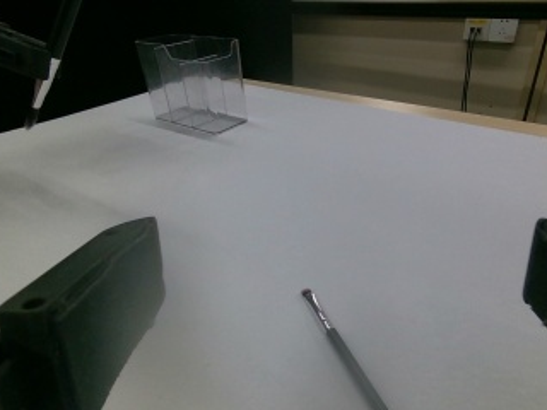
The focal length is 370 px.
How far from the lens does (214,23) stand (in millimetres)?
1077

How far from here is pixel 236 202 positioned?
12.70 inches

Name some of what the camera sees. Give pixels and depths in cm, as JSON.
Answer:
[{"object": "box", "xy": [195, 81], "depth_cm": 43.6}, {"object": "thin brush", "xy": [337, 339], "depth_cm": 19.2}]

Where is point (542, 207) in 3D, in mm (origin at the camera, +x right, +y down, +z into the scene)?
(210, 2, 269)

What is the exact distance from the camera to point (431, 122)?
43.9 centimetres

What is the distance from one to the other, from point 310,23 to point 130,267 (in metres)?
1.76

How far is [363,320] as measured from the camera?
0.20 metres

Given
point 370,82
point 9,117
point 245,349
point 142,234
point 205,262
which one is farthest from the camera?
point 370,82

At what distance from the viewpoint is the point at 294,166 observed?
371 mm

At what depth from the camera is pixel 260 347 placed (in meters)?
0.20

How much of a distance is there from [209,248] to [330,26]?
5.120 feet

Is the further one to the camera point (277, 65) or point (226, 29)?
point (277, 65)

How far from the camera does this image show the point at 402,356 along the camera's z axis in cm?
18.0

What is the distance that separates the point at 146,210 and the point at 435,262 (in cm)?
23.3

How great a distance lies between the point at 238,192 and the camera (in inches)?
13.28

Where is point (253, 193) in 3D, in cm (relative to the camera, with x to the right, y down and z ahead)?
(-1.7, -1.0, 33.3)

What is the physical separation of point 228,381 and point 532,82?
1.50 meters

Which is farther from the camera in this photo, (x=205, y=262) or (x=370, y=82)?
(x=370, y=82)
